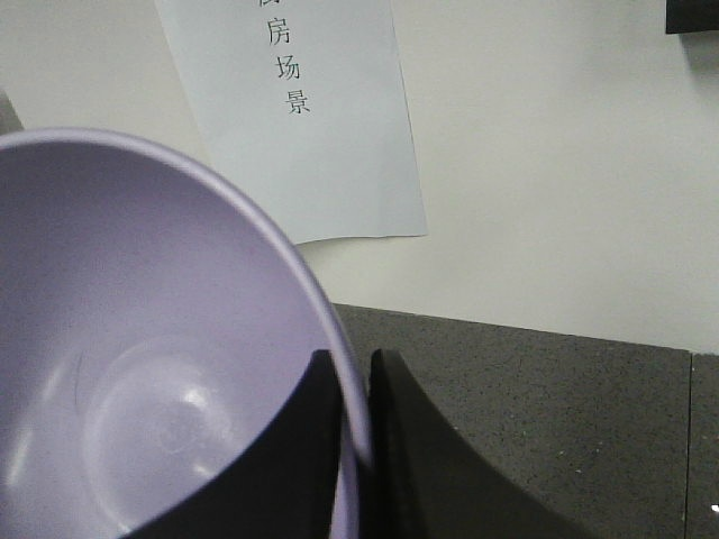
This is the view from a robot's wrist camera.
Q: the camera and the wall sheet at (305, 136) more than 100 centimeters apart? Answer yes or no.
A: no
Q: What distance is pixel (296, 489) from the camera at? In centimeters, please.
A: 6.8 centimeters
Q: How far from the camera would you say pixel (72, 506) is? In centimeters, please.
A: 15.6 centimeters
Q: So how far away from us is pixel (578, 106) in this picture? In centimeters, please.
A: 44.7 centimeters
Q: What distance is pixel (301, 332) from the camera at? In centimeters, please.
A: 13.5 centimeters
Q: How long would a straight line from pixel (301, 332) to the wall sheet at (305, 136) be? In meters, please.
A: 0.450 meters
